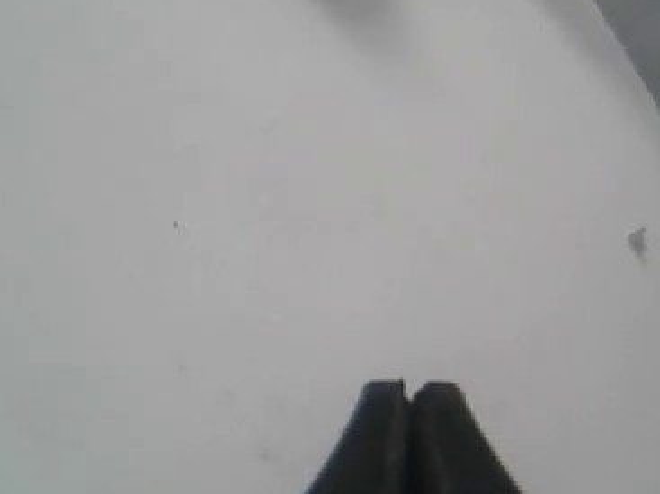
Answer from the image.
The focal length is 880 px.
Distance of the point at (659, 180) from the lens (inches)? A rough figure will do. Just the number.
25

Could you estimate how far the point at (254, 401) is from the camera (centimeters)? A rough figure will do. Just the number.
28

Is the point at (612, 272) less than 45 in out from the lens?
Yes

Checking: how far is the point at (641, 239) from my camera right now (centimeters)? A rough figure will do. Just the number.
55

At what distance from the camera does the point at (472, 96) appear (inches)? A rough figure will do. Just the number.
19

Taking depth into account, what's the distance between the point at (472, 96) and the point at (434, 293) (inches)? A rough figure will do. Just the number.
6

